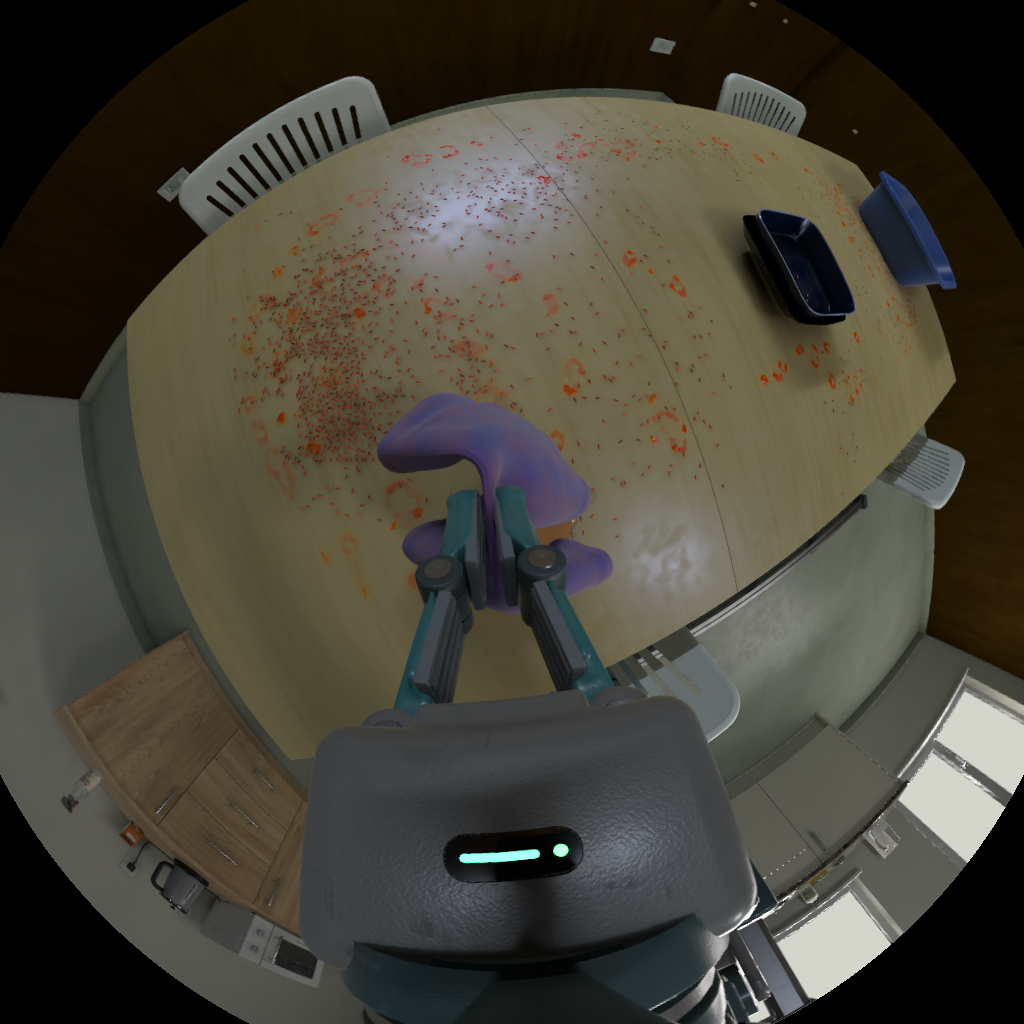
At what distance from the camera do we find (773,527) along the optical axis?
0.36 meters

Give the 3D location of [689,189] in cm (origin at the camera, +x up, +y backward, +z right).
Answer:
(46.6, -29.7, 25.6)

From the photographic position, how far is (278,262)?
28.4 cm

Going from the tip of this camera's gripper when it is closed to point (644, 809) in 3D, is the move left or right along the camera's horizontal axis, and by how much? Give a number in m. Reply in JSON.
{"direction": "right", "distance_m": 0.028}

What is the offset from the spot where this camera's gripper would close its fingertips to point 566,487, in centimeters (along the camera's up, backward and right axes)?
(2.3, -6.9, 4.1)

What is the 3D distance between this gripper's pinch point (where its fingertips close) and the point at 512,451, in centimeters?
4.4

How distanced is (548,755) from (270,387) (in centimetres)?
42.0

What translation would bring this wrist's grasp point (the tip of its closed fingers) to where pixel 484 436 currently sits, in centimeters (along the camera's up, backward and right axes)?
(4.1, -1.2, -0.3)

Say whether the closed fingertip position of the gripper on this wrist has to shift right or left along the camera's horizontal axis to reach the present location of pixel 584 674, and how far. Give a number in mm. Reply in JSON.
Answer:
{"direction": "right", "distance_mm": 26}

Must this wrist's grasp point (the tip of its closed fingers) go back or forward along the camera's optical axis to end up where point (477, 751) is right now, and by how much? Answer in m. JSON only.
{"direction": "back", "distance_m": 0.091}

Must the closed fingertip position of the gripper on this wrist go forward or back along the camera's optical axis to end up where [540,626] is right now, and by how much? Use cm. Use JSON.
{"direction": "back", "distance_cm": 4.3}

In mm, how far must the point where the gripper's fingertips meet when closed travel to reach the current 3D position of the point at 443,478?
207

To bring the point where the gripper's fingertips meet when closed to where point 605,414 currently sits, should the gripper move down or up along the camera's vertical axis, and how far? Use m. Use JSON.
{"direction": "up", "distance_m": 0.106}

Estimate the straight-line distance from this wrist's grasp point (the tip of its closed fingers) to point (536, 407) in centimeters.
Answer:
22.3

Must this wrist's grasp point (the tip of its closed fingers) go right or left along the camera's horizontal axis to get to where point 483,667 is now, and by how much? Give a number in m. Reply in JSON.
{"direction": "left", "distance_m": 0.023}

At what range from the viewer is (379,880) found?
0.084ft

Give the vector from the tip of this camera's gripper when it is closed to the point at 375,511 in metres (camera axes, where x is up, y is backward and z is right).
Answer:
(0.008, -0.195, -0.128)

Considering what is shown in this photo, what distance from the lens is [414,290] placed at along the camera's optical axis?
0.999 feet

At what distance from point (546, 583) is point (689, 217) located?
0.52 m

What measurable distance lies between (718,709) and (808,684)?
6.114 feet
